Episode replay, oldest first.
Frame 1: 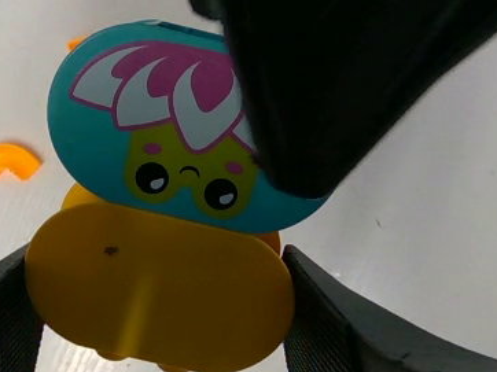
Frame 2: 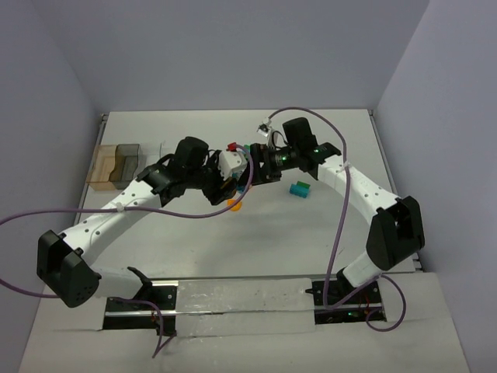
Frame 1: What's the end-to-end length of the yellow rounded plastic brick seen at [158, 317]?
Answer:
I'd say 64 mm.
